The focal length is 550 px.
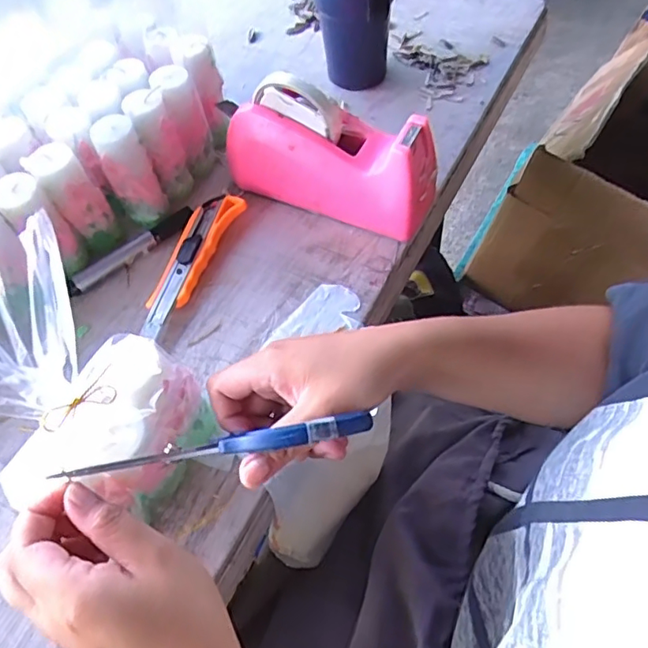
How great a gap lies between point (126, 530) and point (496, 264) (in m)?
0.73

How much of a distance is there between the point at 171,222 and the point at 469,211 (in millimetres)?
1127

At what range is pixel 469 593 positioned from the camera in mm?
402

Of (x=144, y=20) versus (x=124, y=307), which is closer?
(x=124, y=307)

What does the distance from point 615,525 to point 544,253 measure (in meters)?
0.64

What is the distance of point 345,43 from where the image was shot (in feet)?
1.89

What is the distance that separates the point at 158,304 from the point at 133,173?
12.2cm

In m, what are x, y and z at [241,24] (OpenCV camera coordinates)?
(-0.111, -0.404, 0.720)

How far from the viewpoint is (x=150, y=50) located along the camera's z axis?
1.742 ft

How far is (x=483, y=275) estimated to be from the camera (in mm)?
902

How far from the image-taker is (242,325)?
0.47 meters

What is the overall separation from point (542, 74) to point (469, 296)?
1.18 m

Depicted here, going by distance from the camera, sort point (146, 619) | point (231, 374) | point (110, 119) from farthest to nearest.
point (110, 119)
point (231, 374)
point (146, 619)

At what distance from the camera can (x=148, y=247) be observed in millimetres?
503

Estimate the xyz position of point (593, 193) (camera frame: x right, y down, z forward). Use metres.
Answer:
(0.329, -0.159, 0.666)

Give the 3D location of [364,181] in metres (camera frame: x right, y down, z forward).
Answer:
(0.035, -0.123, 0.466)

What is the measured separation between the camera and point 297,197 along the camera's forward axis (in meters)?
0.51

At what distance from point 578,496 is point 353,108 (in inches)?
18.64

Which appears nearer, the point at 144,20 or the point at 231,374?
the point at 231,374

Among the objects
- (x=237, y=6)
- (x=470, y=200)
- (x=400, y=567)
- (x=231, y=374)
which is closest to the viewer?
(x=231, y=374)

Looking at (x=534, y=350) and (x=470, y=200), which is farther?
(x=470, y=200)

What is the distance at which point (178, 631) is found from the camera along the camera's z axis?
0.819 feet

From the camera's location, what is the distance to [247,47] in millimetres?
695
